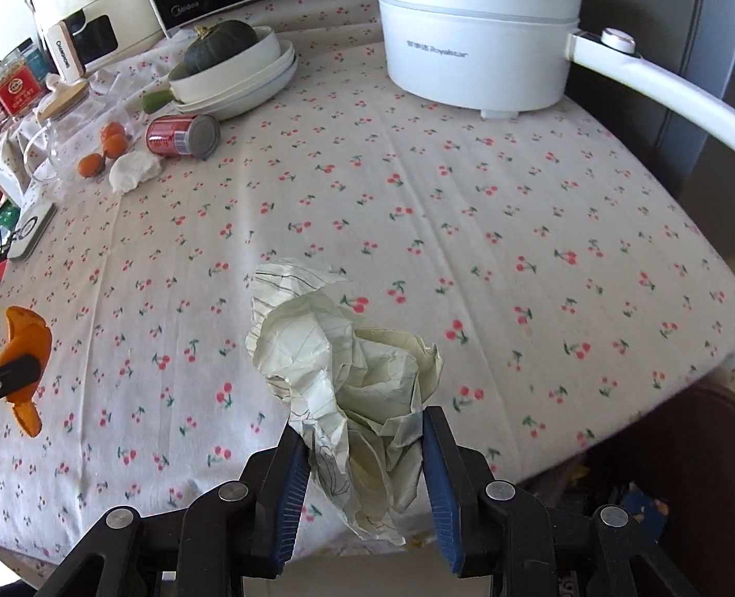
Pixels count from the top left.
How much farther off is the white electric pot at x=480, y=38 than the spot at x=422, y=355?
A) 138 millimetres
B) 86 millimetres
A
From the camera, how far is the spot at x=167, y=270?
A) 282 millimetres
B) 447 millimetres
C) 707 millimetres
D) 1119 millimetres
A
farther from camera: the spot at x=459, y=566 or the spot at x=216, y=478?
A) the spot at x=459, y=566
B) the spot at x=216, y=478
B
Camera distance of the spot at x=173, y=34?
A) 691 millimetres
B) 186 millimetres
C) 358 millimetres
C
